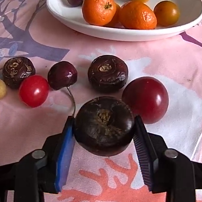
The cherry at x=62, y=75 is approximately 3.1 cm in width.
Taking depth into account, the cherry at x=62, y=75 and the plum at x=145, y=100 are 8.1 cm apart.
